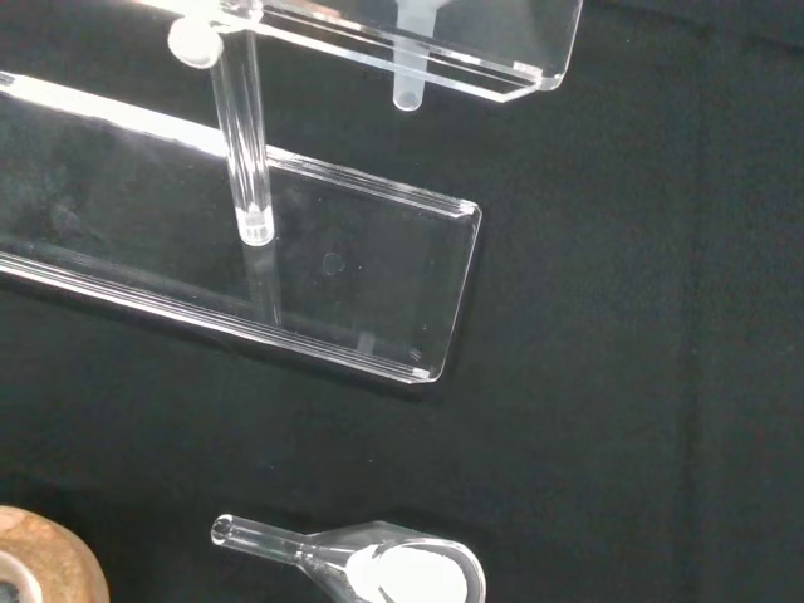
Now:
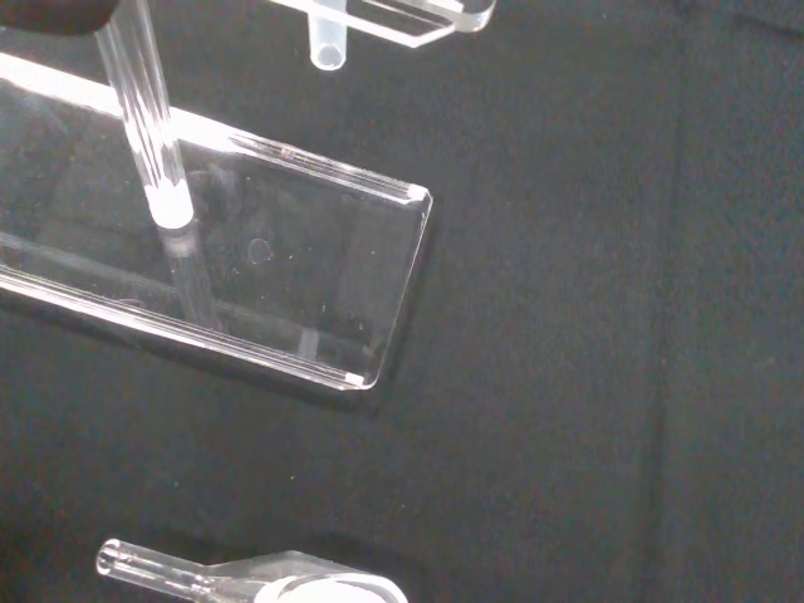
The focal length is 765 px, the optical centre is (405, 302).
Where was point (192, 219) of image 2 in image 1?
[274, 237]
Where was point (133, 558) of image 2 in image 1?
[244, 530]
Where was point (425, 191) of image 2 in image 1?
[474, 206]
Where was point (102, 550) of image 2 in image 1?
[215, 524]
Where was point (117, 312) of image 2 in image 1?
[213, 319]
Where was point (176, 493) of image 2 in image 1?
[273, 474]
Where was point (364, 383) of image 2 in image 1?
[430, 377]
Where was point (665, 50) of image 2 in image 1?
[684, 70]
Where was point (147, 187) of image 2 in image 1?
[238, 210]
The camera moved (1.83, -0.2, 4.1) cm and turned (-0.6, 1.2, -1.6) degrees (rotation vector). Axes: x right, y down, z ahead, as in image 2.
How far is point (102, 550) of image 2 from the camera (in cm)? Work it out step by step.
Same point in image 1: (215, 524)
Lens distortion: small
With the camera's turn undone = (215, 524) rotated by (0.6, -1.2, 1.6) degrees = (192, 511)
Disparity in x = 192 - 102 = 90 px
Pixels from centre = 192 - 405 = -213 px
Depth = (focal length * move right - pixels from centre * move ahead) / disparity = (765 * 1.83 - (-213) * 4.1) / 90 = (1399.95 - (-873.3)) / 90 = 2273.25 / 90 = 25.3 cm
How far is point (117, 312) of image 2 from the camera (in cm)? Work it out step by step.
Same point in image 1: (213, 319)
Lens distortion: small
With the camera's turn undone = (213, 319) rotated by (0.6, -1.2, 1.6) degrees = (196, 305)
Disparity in x = 196 - 117 = 79 px
Pixels from centre = 196 - 405 = -209 px
Depth = (focal length * move right - pixels from centre * move ahead) / disparity = (765 * 1.83 - (-209) * 4.1) / 79 = (1399.95 - (-856.9)) / 79 = 2256.85 / 79 = 28.6 cm
